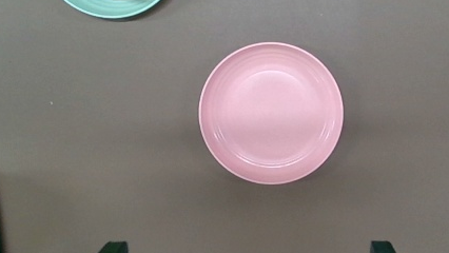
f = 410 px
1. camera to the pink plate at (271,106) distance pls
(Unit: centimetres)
I'd estimate 57.9 centimetres.
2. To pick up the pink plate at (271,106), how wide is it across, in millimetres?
195 millimetres or so.
